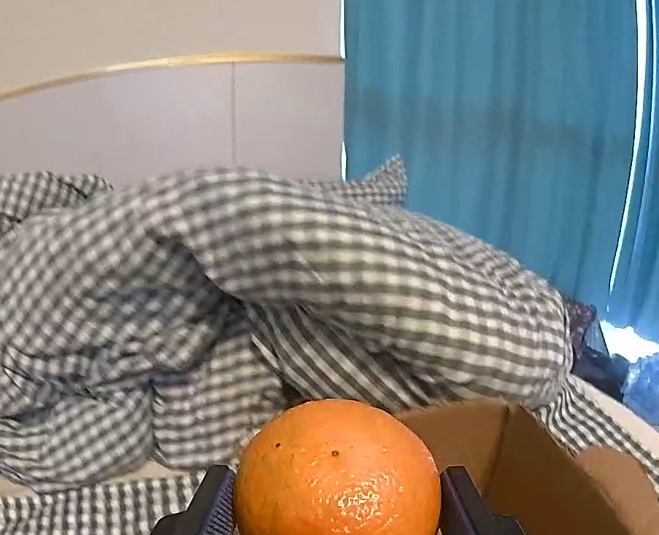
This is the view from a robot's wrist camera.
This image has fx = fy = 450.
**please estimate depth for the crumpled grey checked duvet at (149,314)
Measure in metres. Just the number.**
0.453

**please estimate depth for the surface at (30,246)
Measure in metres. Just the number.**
0.410

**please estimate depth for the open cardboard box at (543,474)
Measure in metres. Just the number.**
0.322

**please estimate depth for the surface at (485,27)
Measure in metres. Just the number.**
1.454

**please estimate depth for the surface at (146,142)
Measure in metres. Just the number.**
1.194

